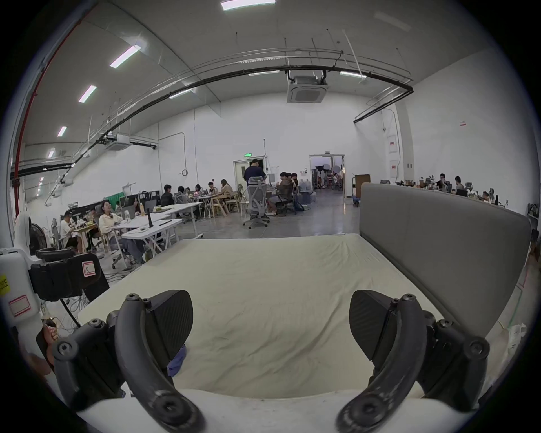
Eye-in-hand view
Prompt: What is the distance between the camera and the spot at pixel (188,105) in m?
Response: 6.00 m.

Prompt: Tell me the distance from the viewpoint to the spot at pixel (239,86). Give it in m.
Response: 5.30 m.

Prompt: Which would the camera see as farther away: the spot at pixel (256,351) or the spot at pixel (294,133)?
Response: The spot at pixel (294,133).

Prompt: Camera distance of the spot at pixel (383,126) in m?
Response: 6.01 m.

